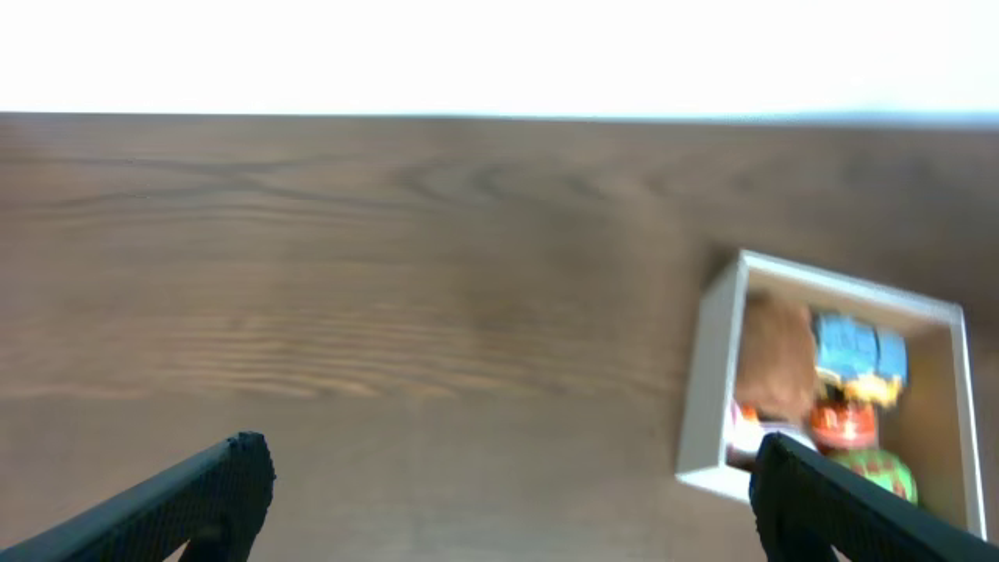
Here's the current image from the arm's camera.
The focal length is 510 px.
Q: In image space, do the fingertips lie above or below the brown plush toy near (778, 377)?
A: Below.
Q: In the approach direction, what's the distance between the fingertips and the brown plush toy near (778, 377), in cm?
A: About 27.3 cm.
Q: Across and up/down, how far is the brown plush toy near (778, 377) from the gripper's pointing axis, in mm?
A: 231 mm to the right, 185 mm down.
